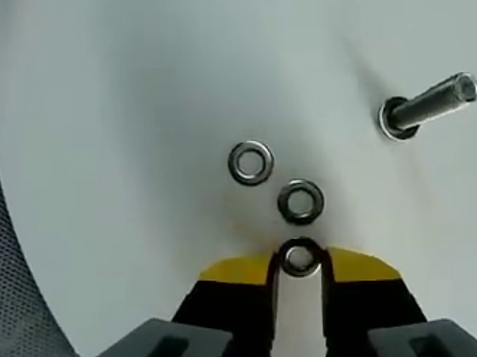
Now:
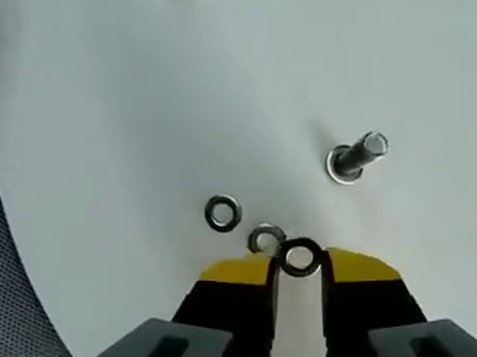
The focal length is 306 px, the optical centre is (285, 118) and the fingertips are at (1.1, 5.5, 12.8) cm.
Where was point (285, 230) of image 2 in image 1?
[322, 189]
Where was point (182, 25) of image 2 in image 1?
out of view
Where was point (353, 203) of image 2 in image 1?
[400, 167]
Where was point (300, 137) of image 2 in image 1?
[345, 86]
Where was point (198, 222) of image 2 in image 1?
[219, 173]
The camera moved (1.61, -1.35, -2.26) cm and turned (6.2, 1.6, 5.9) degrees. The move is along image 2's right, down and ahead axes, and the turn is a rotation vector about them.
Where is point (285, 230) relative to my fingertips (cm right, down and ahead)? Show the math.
Same point in image 1: (322, 189)
Lens distortion: small
With the camera's turn undone = (322, 189) rotated by (-6.2, -1.6, -5.9) degrees = (323, 221)
Parallax in x = 323 - 285 = 38 px
Pixels from centre = 323 - 285 = 38 px
Depth = (focal length × move right - pixels from centre × move ahead) / parallax = (306 × 1.61 - 38 × (-2.26)) / 38 = (492.66 - (-85.88)) / 38 = 578.54 / 38 = 15.2 cm
Right of the camera ≈ 0.0 cm
Down from the camera ≈ 5.9 cm
From the fingertips = (right, down, depth) - fingertips = (0.0, 5.9, 15.2) - (1.1, 5.5, 12.8) = (-1.1, 0.4, 2.4) cm
Between the fingers? no
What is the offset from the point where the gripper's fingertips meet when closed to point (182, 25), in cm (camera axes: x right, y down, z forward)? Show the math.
Same point in image 1: out of view, so can't triangulate
Estimated depth ≈ 18.1 cm
Right of the camera ≈ -6.6 cm
Down from the camera ≈ -6.0 cm
From the fingertips = (right, down, depth) - fingertips = (-6.6, -6.0, 18.1) - (1.1, 5.5, 12.8) = (-7.7, -11.5, 5.3) cm
Between the fingers? no
